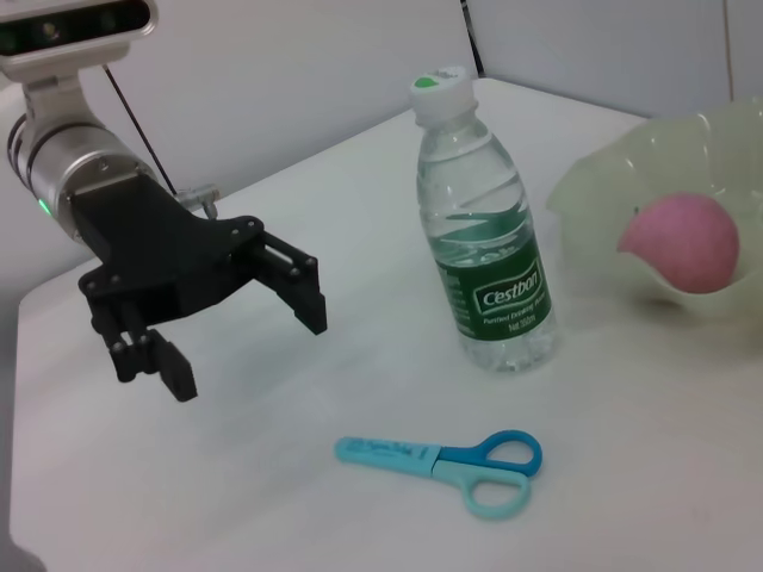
Jaw opening for the bottle at x=472, y=199?

Approximately 5.7 cm.

The bottle at x=472, y=199 or the pale fruit plate at x=708, y=154: which one is nearer the camera?

The bottle.

